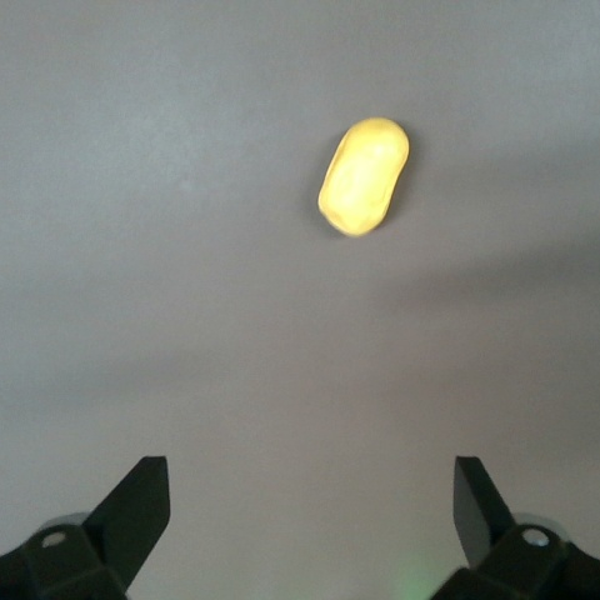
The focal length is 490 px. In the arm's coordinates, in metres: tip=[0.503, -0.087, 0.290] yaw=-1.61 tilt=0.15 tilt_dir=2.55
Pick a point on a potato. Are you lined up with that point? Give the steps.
Potato: at (364, 175)
Spot straight below the gripper: (356, 304)
Error right in the picture ≈ 0.010 m
Error up in the picture ≈ 0.113 m
Picture right, in the arm's axes = (cos(yaw), sin(yaw)) = (cos(-1.61), sin(-1.61)) = (-0.039, -0.999)
Picture up, in the arm's axes = (-sin(yaw), cos(yaw)) = (0.999, -0.039)
Move = error right * picture right + error up * picture up = 0.010 * (-0.039, -0.999) + 0.113 * (0.999, -0.039) = (0.112, -0.014) m
Target = tip + move = (0.503, -0.087) + (0.112, -0.014) = (0.615, -0.101) m
Distance to move = sqrt(0.112^2 + (-0.014)^2) = 0.113 m
Lined up (within 0.02 m)? 0.113 >= 0.02, so no
